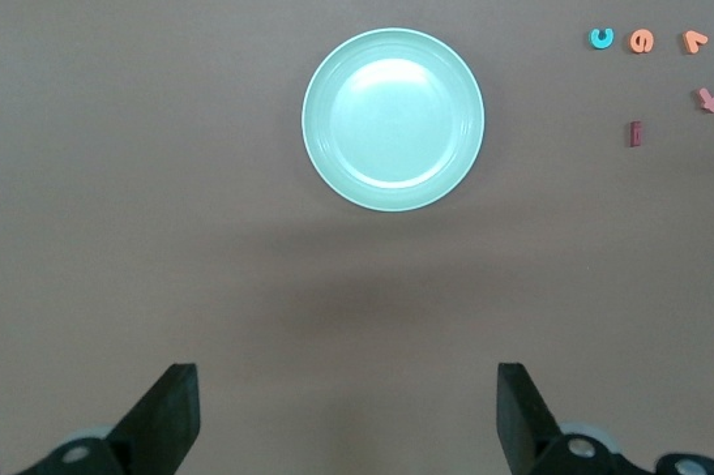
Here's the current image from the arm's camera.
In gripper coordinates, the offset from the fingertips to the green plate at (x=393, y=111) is 2.3 centimeters right, 10.6 centimeters up and 41.1 centimeters forward.
